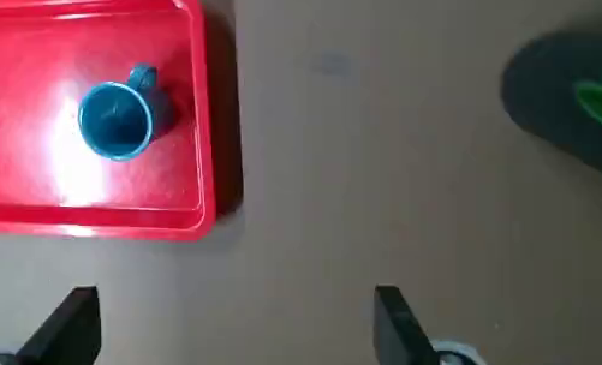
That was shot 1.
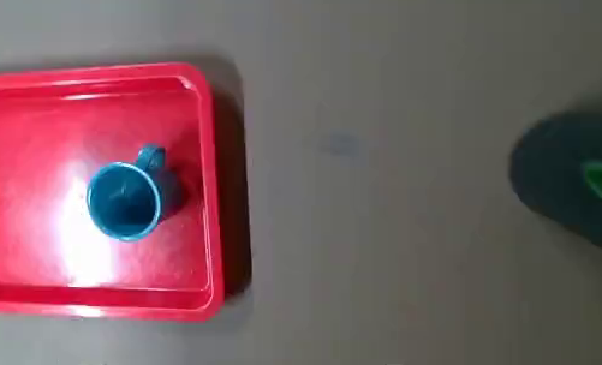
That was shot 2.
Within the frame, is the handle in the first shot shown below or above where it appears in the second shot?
above
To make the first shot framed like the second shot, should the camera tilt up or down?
up
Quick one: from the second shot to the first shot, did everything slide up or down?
up
